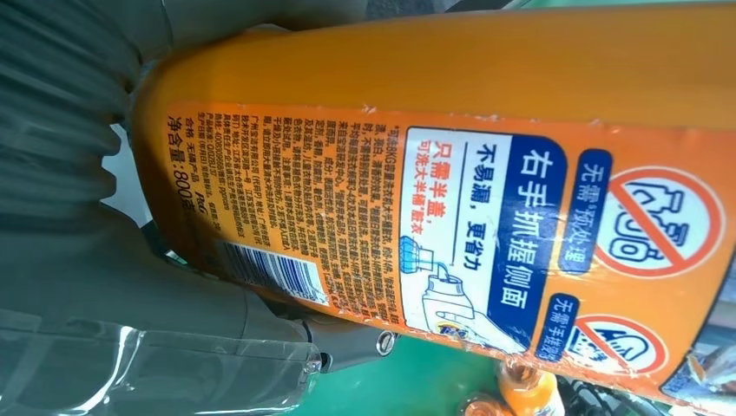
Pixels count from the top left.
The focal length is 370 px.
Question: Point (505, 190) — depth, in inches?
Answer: Around 2.5 in.

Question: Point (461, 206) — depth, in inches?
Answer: Around 2.6 in.

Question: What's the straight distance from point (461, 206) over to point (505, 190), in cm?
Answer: I get 0.8 cm.

